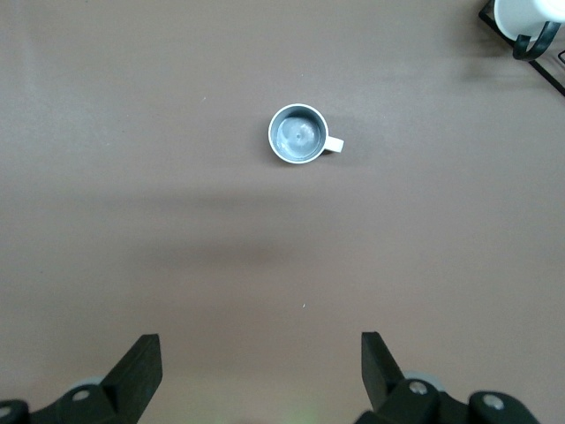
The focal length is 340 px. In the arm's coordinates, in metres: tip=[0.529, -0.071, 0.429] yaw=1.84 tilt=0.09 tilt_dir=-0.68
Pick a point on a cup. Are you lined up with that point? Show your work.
Cup: at (300, 135)
Where the gripper would land: (294, 205)
Gap right in the image: about 0.010 m
Gap up in the image: about 0.116 m
Image right, in the arm's axes = (cos(yaw), sin(yaw)) = (cos(1.84), sin(1.84)) = (-0.266, 0.964)
Image up, in the arm's axes = (-sin(yaw), cos(yaw)) = (-0.964, -0.266)
Move = gap right * image right + gap up * image up = 0.010 * (-0.266, 0.964) + 0.116 * (-0.964, -0.266) = (-0.114, -0.021) m
Target = tip + move = (0.529, -0.071) + (-0.114, -0.021) = (0.415, -0.092) m
Distance to move = sqrt((-0.114)^2 + (-0.021)^2) = 0.116 m
Lined up (within 0.02 m)? 0.116 >= 0.02, so no
